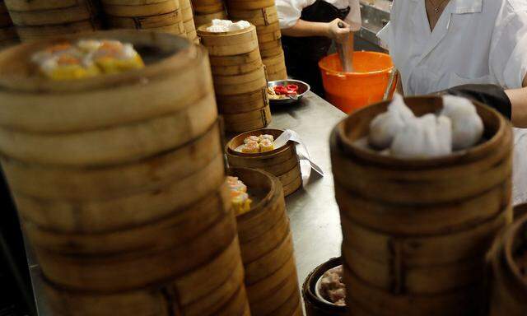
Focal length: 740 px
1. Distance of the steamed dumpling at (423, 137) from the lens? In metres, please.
0.748 metres
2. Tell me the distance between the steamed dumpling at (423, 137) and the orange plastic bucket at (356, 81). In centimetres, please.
145.6 centimetres
